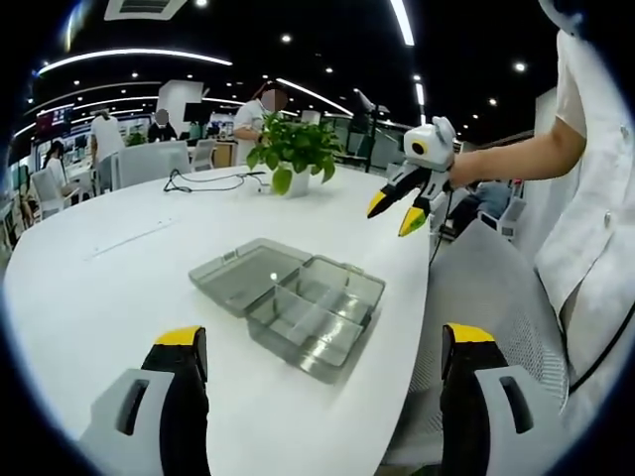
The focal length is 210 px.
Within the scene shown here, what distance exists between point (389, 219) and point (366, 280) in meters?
0.46

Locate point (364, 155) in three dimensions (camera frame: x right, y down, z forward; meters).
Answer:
(0.444, -0.853, 2.037)

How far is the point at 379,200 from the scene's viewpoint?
32.4 centimetres

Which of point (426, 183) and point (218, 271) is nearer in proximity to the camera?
point (218, 271)

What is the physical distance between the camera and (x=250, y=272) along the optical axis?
0.29 meters

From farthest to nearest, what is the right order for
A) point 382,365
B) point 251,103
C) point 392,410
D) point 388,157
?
point 388,157, point 251,103, point 382,365, point 392,410

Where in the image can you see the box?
(299,297)

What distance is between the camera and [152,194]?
0.58 meters

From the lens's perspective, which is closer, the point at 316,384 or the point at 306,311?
the point at 316,384

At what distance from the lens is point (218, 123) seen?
4.28 meters

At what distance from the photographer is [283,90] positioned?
1.35m

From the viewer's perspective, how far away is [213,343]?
193 millimetres

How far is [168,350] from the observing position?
2.37 inches

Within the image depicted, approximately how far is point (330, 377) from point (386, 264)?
0.28 meters

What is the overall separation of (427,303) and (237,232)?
0.42m

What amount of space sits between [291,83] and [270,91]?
390.5cm

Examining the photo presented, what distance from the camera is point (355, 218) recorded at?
64.3 cm

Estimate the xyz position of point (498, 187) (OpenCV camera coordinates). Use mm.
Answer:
(2087, -580, 1767)
